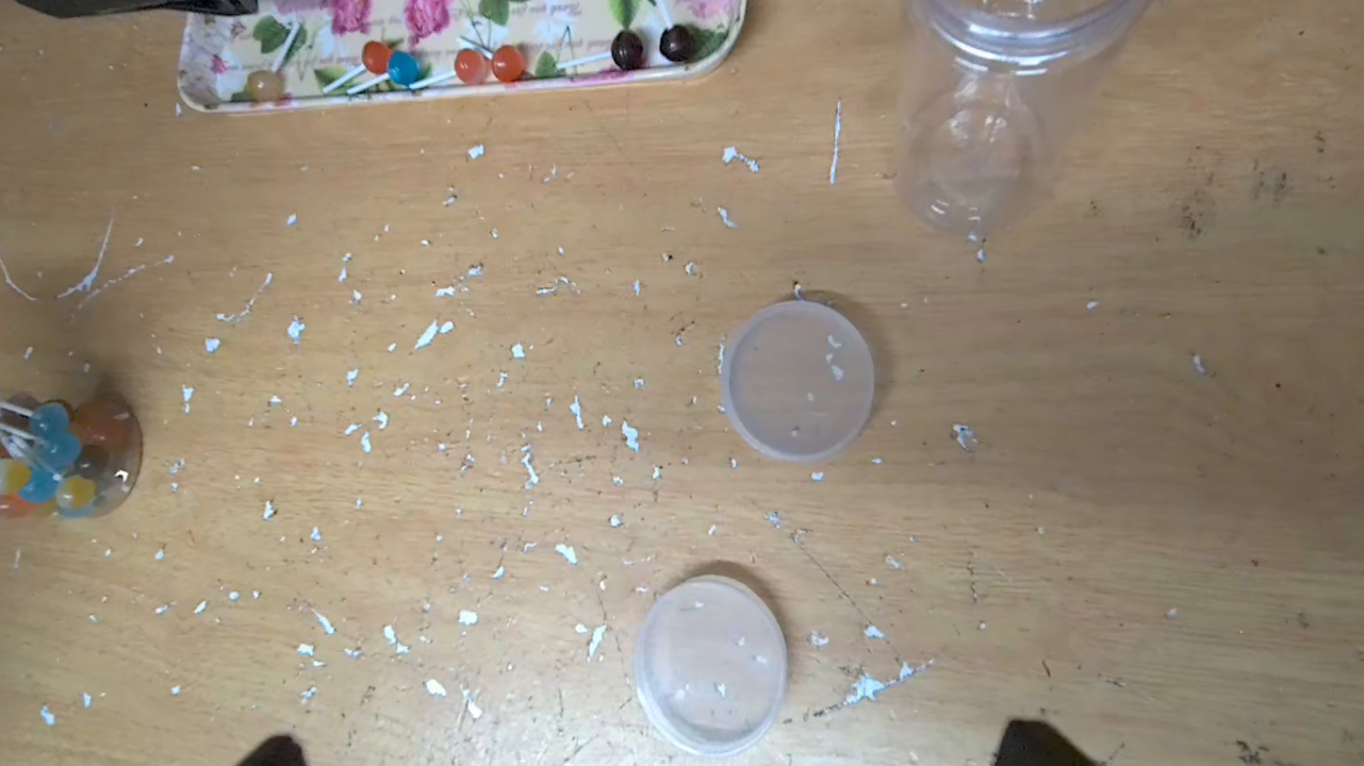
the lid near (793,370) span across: 5 centimeters
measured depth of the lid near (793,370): 26 centimeters
